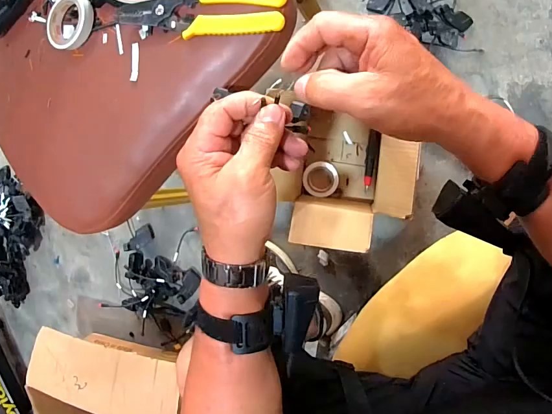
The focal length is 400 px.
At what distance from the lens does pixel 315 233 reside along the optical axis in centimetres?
69.2

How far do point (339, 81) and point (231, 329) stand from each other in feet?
0.655

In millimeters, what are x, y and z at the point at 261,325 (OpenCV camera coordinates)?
(-13, 95, 309)

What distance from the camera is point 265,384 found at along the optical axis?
31.9cm

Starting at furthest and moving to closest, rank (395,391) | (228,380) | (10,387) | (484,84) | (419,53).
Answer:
1. (10,387)
2. (484,84)
3. (395,391)
4. (228,380)
5. (419,53)

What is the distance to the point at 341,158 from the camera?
77.3 centimetres

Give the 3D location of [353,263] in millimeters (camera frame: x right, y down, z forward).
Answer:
(159, 119, 812)

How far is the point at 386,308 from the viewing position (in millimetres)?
539

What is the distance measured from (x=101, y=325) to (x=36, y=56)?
80.8 centimetres

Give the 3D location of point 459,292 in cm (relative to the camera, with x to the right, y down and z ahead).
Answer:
(24.7, 12.4, 49.7)

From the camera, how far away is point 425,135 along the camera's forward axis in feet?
0.783

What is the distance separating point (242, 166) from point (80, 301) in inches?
37.23

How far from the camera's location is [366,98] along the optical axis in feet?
0.769

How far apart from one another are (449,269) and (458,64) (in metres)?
0.448

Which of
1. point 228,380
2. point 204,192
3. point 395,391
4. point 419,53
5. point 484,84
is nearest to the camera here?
point 419,53

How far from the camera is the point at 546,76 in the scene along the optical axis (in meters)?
0.656

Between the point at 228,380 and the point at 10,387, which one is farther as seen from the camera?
the point at 10,387

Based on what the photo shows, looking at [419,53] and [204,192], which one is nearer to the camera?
[419,53]

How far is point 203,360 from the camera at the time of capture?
311 millimetres

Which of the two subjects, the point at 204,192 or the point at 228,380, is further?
the point at 228,380

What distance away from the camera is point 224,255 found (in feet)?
0.927

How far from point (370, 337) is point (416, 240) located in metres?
0.305

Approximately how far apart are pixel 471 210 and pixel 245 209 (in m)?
0.171
